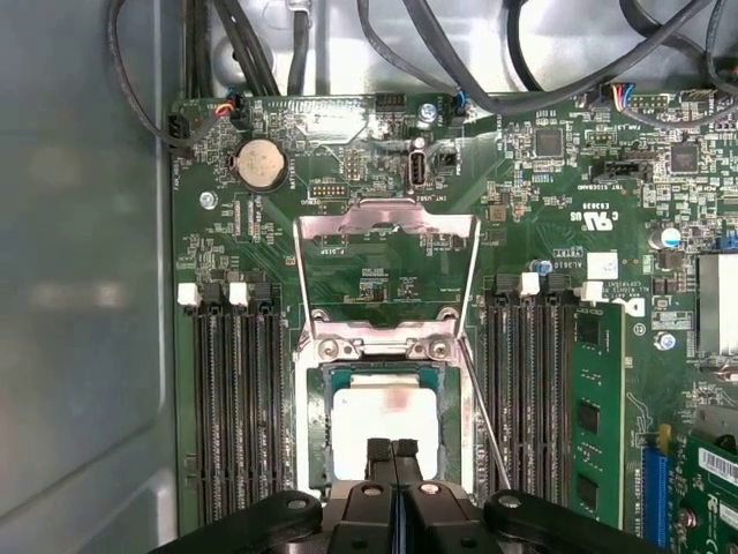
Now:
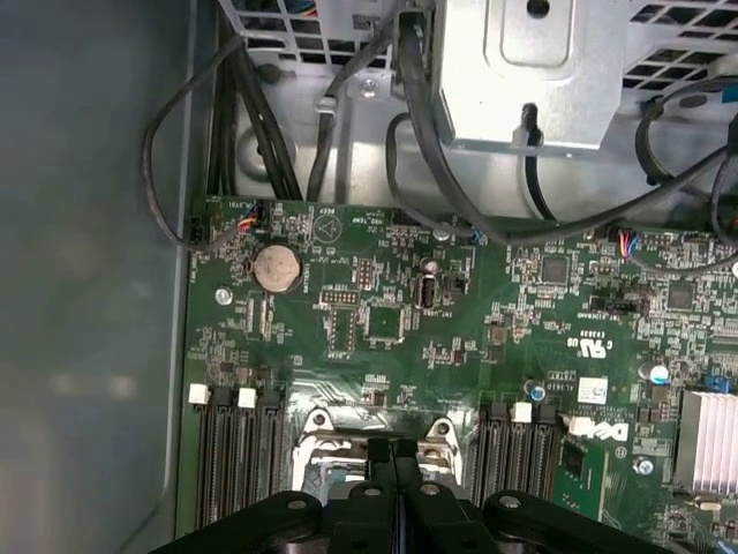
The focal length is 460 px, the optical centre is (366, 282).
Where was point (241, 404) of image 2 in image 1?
[233, 301]
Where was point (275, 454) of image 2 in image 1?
[274, 355]
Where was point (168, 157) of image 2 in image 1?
[139, 49]
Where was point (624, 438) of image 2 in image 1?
[641, 313]
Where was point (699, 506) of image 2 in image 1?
[729, 378]
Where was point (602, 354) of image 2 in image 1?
[608, 226]
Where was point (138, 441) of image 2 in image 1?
[127, 338]
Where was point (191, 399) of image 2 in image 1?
[181, 302]
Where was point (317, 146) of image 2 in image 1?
[293, 46]
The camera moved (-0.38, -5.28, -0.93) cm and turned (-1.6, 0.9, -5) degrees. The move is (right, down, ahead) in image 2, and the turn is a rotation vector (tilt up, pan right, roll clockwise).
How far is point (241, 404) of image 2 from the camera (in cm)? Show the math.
Same point in image 1: (233, 301)
Lens distortion: small
With the camera's turn undone = (233, 301) rotated by (1.6, -0.9, 5) degrees = (225, 276)
Disparity in y = 276 − 404 = -128 px
Pixels from centre = 276 − 282 = -6 px
Depth = (focal length × move down − pixels from centre × move ahead) / disparity = (460 × (-5.28) − (-6) × (-0.93)) / (-128) = (-2428.8 − 5.58) / (-128) = -2434.38 / (-128) = 19.0 cm
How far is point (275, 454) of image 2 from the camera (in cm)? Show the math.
Same point in image 1: (274, 355)
Lens distortion: small
With the camera's turn undone = (274, 355) rotated by (1.6, -0.9, 5) degrees = (261, 334)
Disparity in y = 334 − 454 = -120 px
Pixels from centre = 334 − 282 = 52 px
Depth = (focal length × move down − pixels from centre × move ahead) / disparity = (460 × (-5.28) − 52 × (-0.93)) / (-120) = (-2428.8 − (-48.36)) / (-120) = -2380.44 / (-120) = 19.8 cm
